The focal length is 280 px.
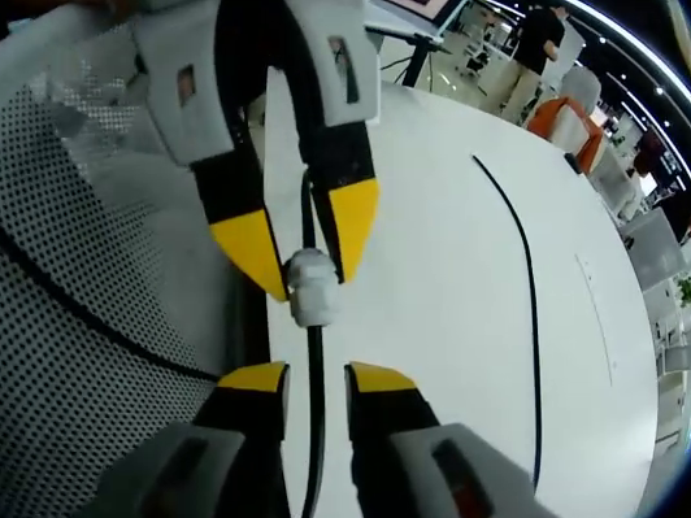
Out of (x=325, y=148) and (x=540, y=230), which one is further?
(x=540, y=230)

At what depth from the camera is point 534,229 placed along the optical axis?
1.277 feet

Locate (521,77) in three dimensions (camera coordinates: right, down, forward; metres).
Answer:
(1.730, -1.667, 1.758)

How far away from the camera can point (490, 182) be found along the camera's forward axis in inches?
16.19

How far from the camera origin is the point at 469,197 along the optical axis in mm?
366

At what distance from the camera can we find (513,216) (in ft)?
1.26

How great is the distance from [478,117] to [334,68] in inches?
26.46

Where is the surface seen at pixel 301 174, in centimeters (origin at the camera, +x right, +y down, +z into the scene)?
(-4.8, -9.5, 29.4)

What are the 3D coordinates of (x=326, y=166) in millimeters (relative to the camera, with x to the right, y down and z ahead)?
(-7, -34, 96)

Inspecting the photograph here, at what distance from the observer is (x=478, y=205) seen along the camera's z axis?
36.4cm

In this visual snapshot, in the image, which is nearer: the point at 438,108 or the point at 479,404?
the point at 479,404

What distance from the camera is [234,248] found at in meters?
0.10

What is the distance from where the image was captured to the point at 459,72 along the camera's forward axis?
3.53 metres

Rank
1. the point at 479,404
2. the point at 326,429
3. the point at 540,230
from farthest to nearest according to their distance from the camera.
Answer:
the point at 540,230
the point at 479,404
the point at 326,429

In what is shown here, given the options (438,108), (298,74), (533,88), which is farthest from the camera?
(533,88)

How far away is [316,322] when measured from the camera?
0.11 meters

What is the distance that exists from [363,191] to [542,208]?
0.52m

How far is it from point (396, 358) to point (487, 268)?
172 millimetres

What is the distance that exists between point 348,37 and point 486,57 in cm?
503.3

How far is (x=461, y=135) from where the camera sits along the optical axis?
18.57 inches

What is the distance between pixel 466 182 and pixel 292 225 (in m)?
0.29

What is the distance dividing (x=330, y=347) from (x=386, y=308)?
64 mm

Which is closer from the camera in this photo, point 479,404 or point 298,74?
point 298,74
